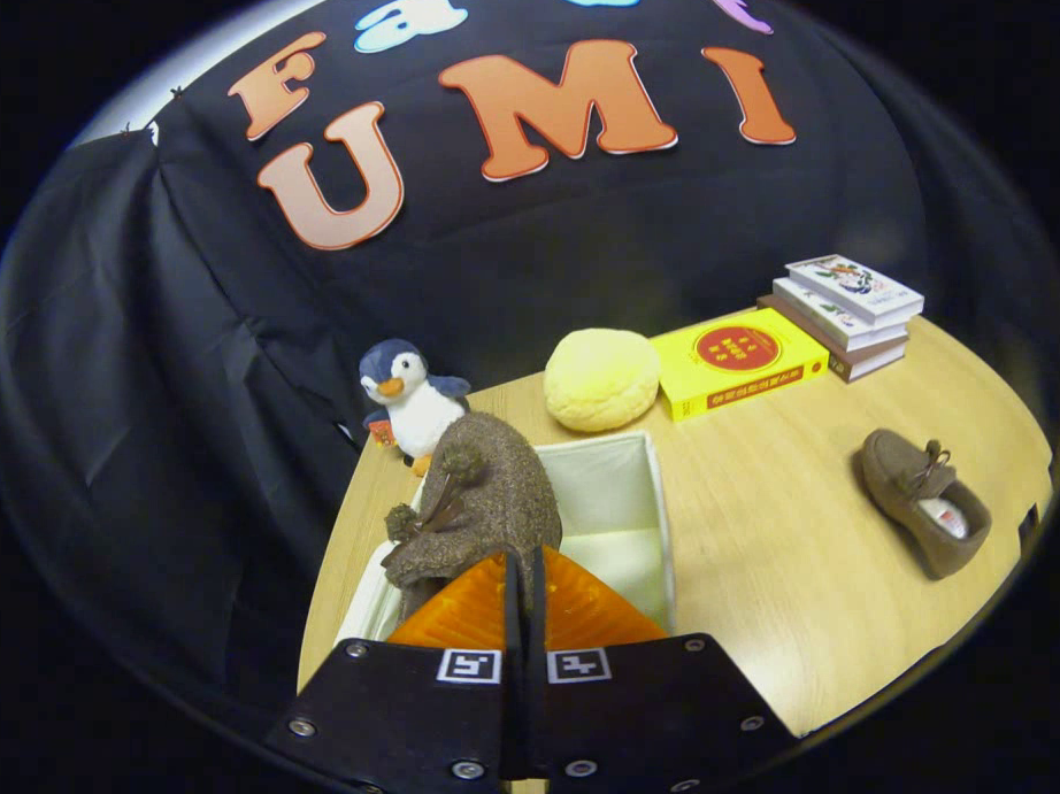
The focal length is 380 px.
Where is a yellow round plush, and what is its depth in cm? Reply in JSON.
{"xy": [600, 378], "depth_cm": 46.3}
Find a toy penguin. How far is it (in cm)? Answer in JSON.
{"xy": [411, 401], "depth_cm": 53.1}
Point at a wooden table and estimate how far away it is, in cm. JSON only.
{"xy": [791, 588], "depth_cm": 23.0}
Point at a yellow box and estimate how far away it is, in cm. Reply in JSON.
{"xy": [736, 361], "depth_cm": 49.0}
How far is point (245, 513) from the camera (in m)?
0.63
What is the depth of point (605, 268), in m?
0.66
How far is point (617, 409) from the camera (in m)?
0.47
